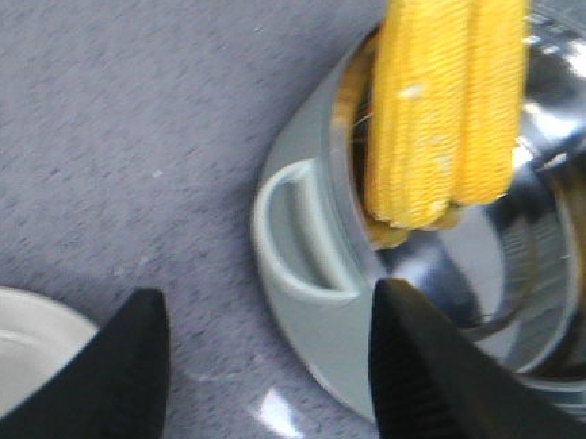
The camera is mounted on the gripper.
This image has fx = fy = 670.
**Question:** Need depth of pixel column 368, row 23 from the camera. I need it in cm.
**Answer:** 54.8

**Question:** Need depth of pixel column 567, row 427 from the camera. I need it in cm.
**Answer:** 7.7

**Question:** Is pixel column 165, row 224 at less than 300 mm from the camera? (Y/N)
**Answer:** N

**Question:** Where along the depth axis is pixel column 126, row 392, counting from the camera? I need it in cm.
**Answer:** 8.7

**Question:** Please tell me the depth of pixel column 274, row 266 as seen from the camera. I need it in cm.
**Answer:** 30.7

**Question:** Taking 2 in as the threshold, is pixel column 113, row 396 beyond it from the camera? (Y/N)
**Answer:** Y

